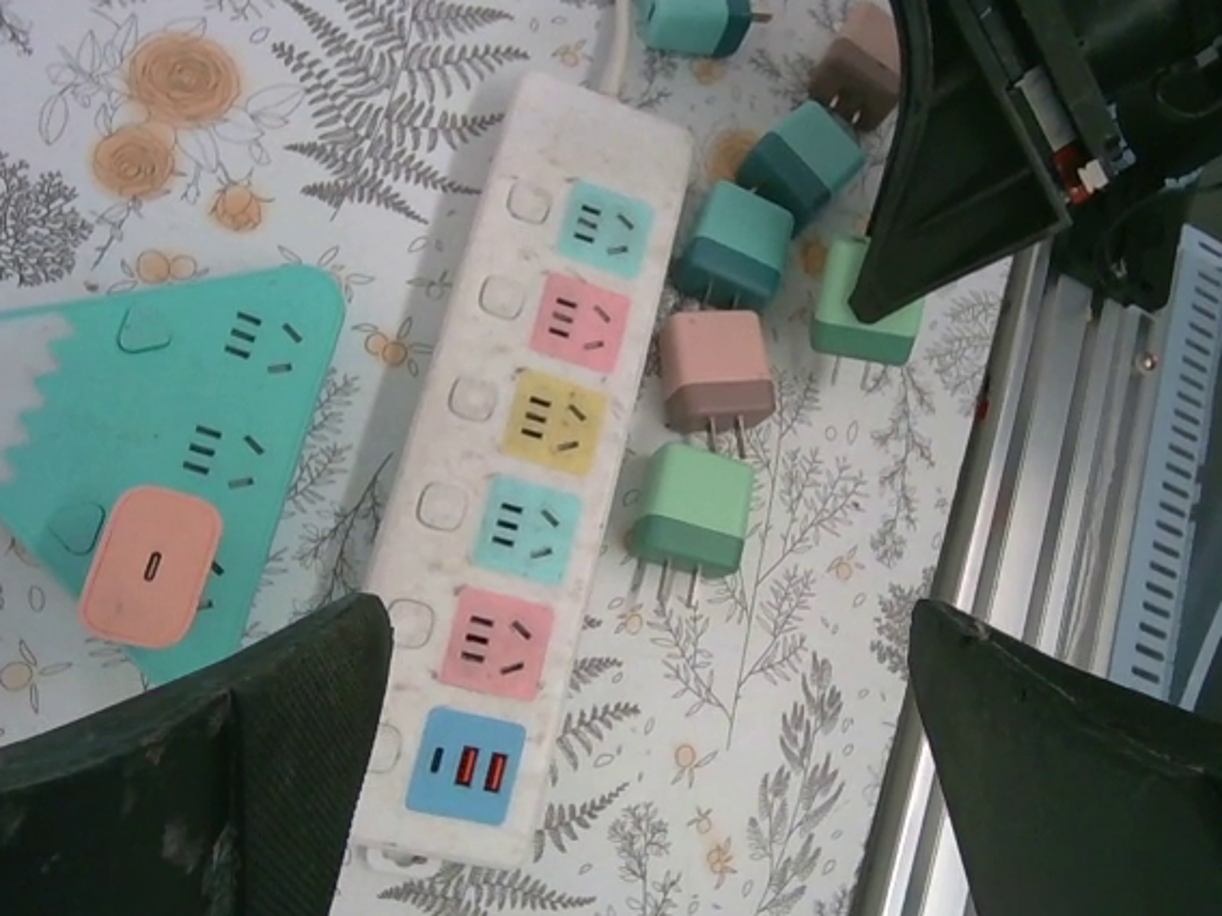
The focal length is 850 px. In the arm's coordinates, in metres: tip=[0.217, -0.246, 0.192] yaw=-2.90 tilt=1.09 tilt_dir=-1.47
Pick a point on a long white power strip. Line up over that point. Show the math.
Long white power strip: pixel (485, 554)
Spot straight below the gripper: (529, 647)
Gap right in the image ≈ -0.017 m
Gap up in the image ≈ 0.032 m
Image right, in the arm's axes = (cos(yaw), sin(yaw)) = (cos(-2.90), sin(-2.90)) = (-0.971, -0.239)
Image up, in the arm's axes = (-sin(yaw), cos(yaw)) = (0.239, -0.971)
Move = gap right × image right + gap up × image up = -0.017 × (-0.971, -0.239) + 0.032 × (0.239, -0.971) = (0.024, -0.027) m
Target = tip + move = (0.217, -0.246) + (0.024, -0.027) = (0.241, -0.273) m
Length of the move = √(0.024² + (-0.027)²) = 0.036 m
Lined up before the move (within 0.02 m)? 0.036 ≥ 0.02, so no
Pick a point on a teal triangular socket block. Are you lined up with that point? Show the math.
Teal triangular socket block: pixel (184, 386)
Spot straight below the gripper: (529, 647)
Gap right in the image ≈ -0.117 m
Gap up in the image ≈ 0.080 m
Image right, in the arm's axes = (cos(yaw), sin(yaw)) = (cos(-2.90), sin(-2.90)) = (-0.971, -0.239)
Image up, in the arm's axes = (-sin(yaw), cos(yaw)) = (0.239, -0.971)
Move = gap right × image right + gap up × image up = -0.117 × (-0.971, -0.239) + 0.080 × (0.239, -0.971) = (0.133, -0.050) m
Target = tip + move = (0.217, -0.246) + (0.133, -0.050) = (0.350, -0.296) m
Length of the move = √(0.133² + (-0.050)²) = 0.142 m
Lined up (within 0.02 m)? 0.142 ≥ 0.02, so no
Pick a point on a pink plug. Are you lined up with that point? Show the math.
Pink plug: pixel (716, 365)
Spot straight below the gripper: (529, 647)
Gap right in the image ≈ 0.072 m
Gap up in the image ≈ 0.114 m
Image right, in the arm's axes = (cos(yaw), sin(yaw)) = (cos(-2.90), sin(-2.90)) = (-0.971, -0.239)
Image up, in the arm's axes = (-sin(yaw), cos(yaw)) = (0.239, -0.971)
Move = gap right × image right + gap up × image up = 0.072 × (-0.971, -0.239) + 0.114 × (0.239, -0.971) = (-0.043, -0.128) m
Target = tip + move = (0.217, -0.246) + (-0.043, -0.128) = (0.174, -0.374) m
Length of the move = √((-0.043)² + (-0.128)²) = 0.135 m
Lined up (within 0.02 m)? 0.135 ≥ 0.02, so no
